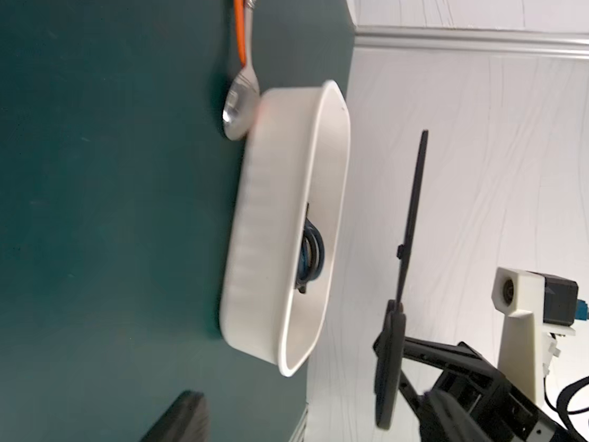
### What is the current distance between the fingertips and the orange stick? Reply in plain English.
Around 25.0 cm, I'd say.

### Operator question: is the spoon to the gripper's left in this view?
yep

### Teleop check — nudging the hand 50 cm forward, would it still be short of the spoon?
nope

